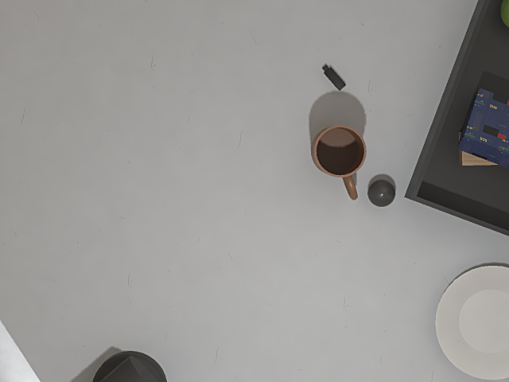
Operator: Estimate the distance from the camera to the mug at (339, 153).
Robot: The mug at (339, 153) sits about 195 cm away.
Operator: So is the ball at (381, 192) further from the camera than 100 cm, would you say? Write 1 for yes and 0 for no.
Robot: 1
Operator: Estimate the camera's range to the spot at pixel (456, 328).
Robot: Looks like 195 cm.
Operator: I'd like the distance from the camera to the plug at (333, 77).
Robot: It's 194 cm away.
